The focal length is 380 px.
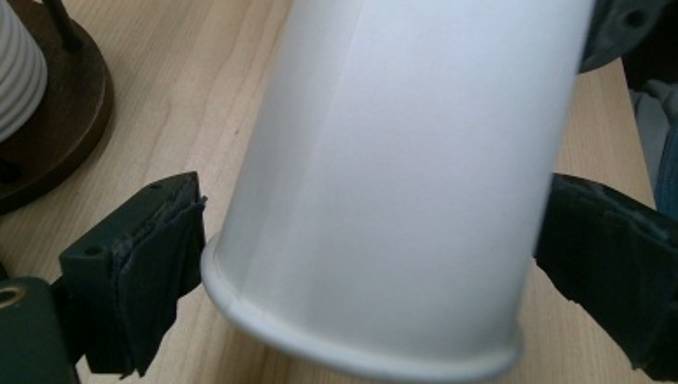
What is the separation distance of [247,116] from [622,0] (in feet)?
0.478

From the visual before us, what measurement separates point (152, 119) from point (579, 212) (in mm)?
166

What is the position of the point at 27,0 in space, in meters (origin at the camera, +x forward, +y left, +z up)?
(0.168, 0.143, 0.088)

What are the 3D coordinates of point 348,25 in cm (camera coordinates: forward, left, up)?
(5.6, -0.1, 2.5)

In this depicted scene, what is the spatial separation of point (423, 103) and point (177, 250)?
52 mm

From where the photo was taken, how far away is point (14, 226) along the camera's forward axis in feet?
0.460

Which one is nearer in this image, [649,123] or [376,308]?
[376,308]

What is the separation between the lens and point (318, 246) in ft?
0.175

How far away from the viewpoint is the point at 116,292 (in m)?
0.057

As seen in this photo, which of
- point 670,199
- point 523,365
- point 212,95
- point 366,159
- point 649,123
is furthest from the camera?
point 649,123

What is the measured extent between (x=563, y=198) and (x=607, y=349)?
0.432 feet

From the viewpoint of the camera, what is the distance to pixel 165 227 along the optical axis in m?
0.069

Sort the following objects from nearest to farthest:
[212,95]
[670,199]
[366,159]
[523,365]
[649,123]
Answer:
1. [366,159]
2. [523,365]
3. [212,95]
4. [670,199]
5. [649,123]

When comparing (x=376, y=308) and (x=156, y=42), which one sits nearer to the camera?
(x=376, y=308)

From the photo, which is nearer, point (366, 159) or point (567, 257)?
point (366, 159)

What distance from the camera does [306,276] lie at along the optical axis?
0.054 meters

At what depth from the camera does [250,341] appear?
14.1 centimetres

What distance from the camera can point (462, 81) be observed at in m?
0.054

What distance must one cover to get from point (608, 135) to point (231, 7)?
22.6cm

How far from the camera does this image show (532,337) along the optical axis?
162 millimetres

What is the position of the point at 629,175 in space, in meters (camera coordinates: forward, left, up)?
(0.210, -0.160, 0.009)

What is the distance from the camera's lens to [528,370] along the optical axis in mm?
156

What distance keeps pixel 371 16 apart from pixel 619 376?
18.8 centimetres
